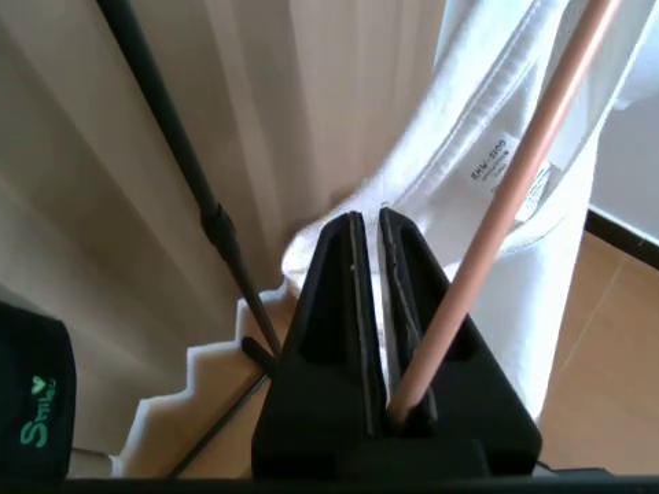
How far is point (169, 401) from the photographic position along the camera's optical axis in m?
1.199

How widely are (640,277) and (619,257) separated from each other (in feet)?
0.267

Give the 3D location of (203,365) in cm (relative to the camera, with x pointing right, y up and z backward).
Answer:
(-35.1, -33.3, -124.7)

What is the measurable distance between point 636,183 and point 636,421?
2.062 feet

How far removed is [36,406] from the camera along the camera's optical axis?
575mm

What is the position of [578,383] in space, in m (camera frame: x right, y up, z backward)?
(0.652, -0.358, -1.147)

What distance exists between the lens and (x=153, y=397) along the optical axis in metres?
1.135

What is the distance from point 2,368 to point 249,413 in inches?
29.28

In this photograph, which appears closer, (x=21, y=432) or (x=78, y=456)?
(x=21, y=432)

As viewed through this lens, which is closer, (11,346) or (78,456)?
(11,346)

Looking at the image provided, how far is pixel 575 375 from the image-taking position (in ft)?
3.807

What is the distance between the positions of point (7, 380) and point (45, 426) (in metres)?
0.100

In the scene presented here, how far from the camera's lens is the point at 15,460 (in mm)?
538

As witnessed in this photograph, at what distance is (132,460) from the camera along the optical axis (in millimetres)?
1128

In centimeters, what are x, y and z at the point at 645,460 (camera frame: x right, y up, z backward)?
(75.7, -51.1, -104.2)

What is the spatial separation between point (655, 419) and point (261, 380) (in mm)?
1011

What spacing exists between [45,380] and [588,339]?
4.124 feet

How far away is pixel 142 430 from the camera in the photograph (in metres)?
1.162

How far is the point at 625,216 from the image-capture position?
1.293m

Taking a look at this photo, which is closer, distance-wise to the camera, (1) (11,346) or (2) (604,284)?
(1) (11,346)

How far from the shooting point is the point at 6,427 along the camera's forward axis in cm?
52.5
